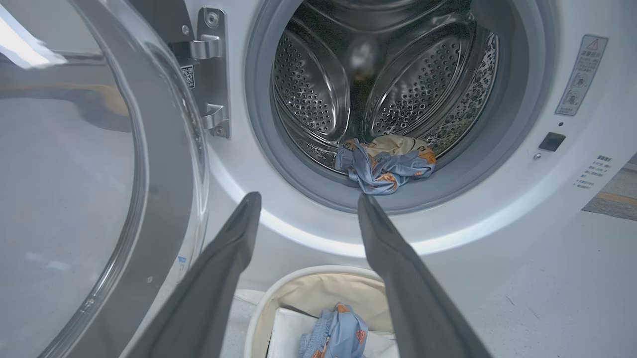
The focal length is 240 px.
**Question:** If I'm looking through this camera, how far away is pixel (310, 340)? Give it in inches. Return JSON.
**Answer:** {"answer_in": 14.3}

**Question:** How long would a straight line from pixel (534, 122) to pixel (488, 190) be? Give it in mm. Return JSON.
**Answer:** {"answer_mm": 105}

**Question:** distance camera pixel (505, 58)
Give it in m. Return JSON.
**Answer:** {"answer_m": 0.276}

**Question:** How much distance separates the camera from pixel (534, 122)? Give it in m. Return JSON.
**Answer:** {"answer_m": 0.275}

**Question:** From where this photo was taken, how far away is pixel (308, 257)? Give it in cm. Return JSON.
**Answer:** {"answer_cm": 42.5}

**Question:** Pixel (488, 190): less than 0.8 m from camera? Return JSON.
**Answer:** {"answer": true}

